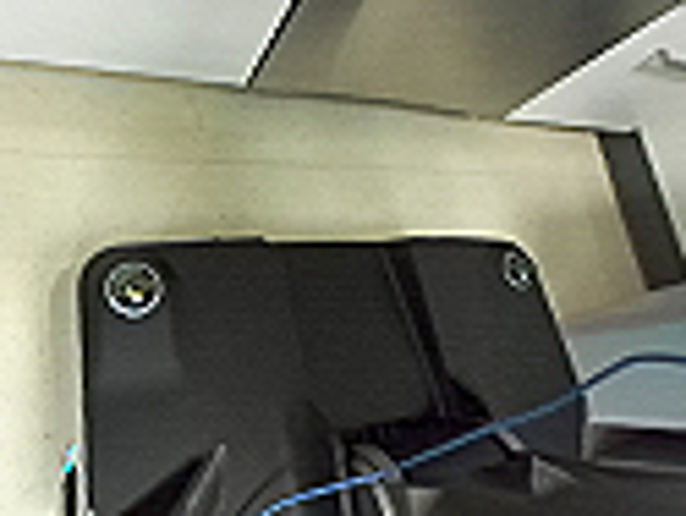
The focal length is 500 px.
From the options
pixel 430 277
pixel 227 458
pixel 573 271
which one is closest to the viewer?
pixel 227 458

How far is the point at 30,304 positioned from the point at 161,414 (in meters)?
0.362

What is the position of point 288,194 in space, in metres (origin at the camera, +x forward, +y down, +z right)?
(0.941, -0.120, -0.106)

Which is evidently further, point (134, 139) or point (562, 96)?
point (562, 96)

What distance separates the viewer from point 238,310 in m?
0.529

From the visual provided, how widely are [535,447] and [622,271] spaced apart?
37.20 inches

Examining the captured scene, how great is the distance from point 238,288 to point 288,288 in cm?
8.3

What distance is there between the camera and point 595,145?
1.510 m

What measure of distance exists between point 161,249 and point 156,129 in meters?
0.416

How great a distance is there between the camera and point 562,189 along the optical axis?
1.384 m

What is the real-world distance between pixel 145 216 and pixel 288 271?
322mm

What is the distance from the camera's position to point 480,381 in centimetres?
64.3

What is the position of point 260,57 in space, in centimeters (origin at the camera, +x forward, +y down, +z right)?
(79.2, -32.2, -13.3)

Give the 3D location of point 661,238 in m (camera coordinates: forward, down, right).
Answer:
(1.373, -0.050, 0.818)

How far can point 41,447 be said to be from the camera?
25.08 inches

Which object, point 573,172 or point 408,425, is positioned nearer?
point 408,425

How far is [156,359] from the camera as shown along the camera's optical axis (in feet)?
1.556

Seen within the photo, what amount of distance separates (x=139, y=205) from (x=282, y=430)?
48.0cm

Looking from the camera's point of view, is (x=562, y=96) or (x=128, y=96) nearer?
(x=128, y=96)

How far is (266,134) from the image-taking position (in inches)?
37.54

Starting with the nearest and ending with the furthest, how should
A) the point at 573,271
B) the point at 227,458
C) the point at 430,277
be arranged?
1. the point at 227,458
2. the point at 430,277
3. the point at 573,271

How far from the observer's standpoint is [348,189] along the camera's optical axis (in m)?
1.018

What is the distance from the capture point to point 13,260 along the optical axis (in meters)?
0.683
